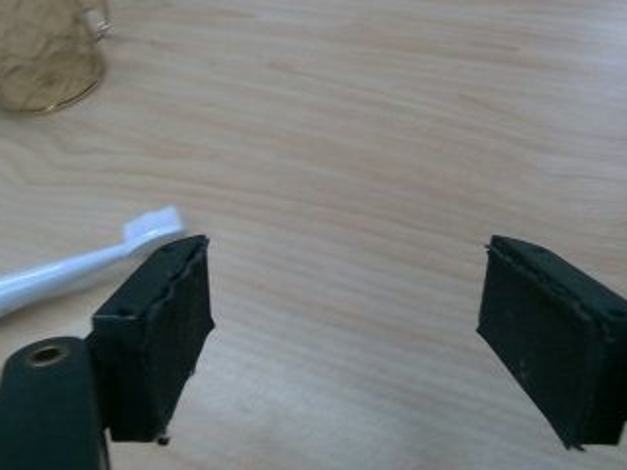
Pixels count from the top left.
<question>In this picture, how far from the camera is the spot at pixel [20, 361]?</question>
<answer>6.2cm</answer>
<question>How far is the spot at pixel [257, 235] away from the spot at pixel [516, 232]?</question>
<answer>11.0cm</answer>
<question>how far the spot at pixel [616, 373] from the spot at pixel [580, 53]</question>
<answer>25.2cm</answer>
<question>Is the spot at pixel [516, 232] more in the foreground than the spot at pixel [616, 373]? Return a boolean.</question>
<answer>False</answer>
